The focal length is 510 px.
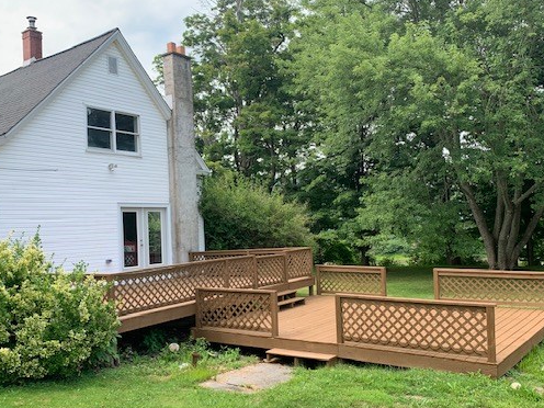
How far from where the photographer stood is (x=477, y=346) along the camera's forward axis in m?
6.47

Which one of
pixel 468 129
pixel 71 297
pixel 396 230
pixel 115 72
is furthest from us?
pixel 396 230

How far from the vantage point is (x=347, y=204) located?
23967mm

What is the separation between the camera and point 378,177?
2053cm

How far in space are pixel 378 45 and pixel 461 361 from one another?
41.2 ft

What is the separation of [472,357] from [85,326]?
16.7 feet

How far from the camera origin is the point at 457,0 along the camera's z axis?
1918cm

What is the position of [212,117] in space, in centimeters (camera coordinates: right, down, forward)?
(-347, -497, 2986)

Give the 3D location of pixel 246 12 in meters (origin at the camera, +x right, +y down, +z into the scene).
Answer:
(-1.50, -11.02, 30.05)

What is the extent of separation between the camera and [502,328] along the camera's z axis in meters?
8.11

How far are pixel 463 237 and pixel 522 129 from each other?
5.21 meters

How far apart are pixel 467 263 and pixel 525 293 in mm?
14557

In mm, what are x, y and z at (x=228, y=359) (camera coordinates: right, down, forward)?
(-682, 2439, 7942)

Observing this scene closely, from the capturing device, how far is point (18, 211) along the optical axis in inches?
440

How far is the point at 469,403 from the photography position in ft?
17.5

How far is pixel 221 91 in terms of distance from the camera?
2916 cm

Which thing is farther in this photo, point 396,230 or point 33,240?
point 396,230

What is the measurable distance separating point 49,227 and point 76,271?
496 centimetres

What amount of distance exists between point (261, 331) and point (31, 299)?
11.7 feet

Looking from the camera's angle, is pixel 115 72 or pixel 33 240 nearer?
pixel 33 240

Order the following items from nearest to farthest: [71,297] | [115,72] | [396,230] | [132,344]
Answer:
[71,297]
[132,344]
[115,72]
[396,230]

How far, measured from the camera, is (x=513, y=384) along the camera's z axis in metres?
5.86

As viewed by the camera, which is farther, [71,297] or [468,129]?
[468,129]
